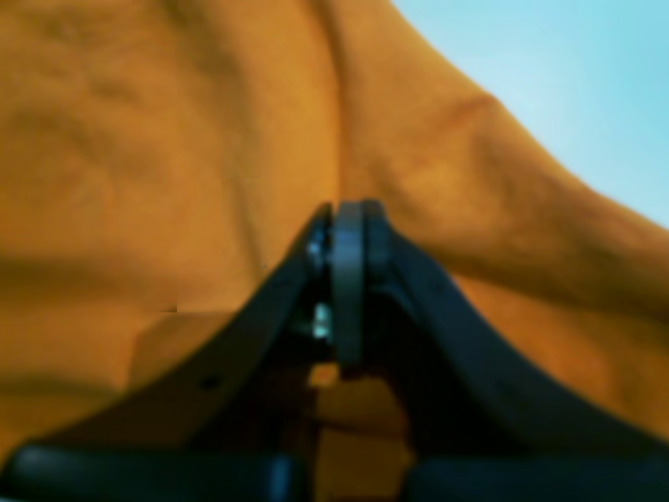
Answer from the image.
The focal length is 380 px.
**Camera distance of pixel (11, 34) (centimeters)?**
around 16.6 cm

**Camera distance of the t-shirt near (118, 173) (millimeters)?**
around 150 mm

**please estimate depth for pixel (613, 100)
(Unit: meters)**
around 0.110 m

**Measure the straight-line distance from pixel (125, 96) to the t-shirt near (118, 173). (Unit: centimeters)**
around 3.1 cm

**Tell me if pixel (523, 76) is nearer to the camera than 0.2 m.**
yes

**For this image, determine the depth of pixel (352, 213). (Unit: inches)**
around 4.0 in

